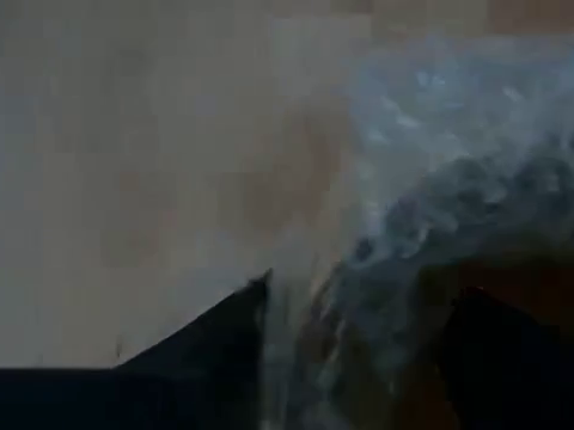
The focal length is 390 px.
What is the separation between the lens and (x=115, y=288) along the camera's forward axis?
0.169m

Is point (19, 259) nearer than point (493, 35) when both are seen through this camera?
No

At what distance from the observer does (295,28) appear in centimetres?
14.4

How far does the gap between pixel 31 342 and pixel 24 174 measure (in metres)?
0.074

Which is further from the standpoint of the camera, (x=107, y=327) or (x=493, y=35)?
(x=107, y=327)

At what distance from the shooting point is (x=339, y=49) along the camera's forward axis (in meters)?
0.144

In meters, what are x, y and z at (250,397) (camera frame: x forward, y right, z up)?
(0.073, -0.007, -0.034)

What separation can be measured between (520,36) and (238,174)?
4.71 inches

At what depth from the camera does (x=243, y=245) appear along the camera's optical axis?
0.161 metres

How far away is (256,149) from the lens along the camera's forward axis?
0.153m

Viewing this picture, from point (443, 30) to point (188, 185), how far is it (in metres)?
0.115

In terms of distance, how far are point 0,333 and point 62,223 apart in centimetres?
6.0

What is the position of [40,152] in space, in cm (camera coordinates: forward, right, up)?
(16.1, -9.9, 2.5)

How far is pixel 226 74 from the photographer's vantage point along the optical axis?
0.149 m

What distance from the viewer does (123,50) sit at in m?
0.151

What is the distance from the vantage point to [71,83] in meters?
0.155
